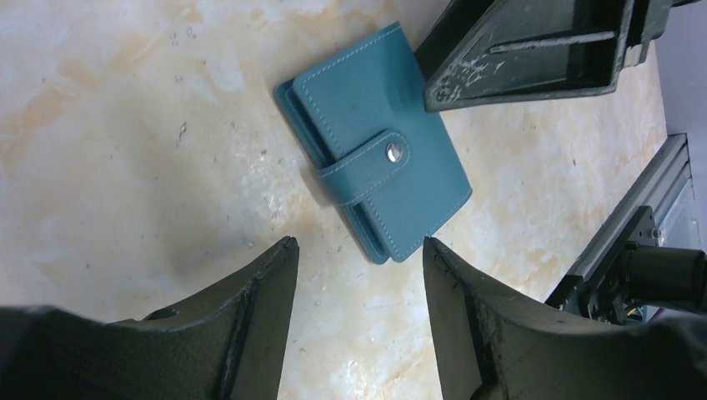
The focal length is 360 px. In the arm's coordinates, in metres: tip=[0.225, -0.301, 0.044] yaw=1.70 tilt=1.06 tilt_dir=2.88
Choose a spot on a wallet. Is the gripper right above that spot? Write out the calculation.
Wallet: pixel (376, 143)
Going straight down, the gripper lands at: (321, 243)
Offset right in the picture ≈ 0.017 m
Offset up in the picture ≈ 0.047 m
Picture right, in the arm's axes = (cos(yaw), sin(yaw)) = (cos(1.70), sin(1.70)) = (-0.129, 0.992)
Picture up, in the arm's axes = (-sin(yaw), cos(yaw)) = (-0.992, -0.129)
Move = offset right × picture right + offset up × picture up = 0.017 × (-0.129, 0.992) + 0.047 × (-0.992, -0.129) = (-0.049, 0.011) m
Goal = tip + move = (0.225, -0.301) + (-0.049, 0.011) = (0.176, -0.290) m
Length of the move = √((-0.049)² + 0.011²) = 0.050 m
Lined up (within 0.02 m)? 0.050 ≥ 0.02, so no
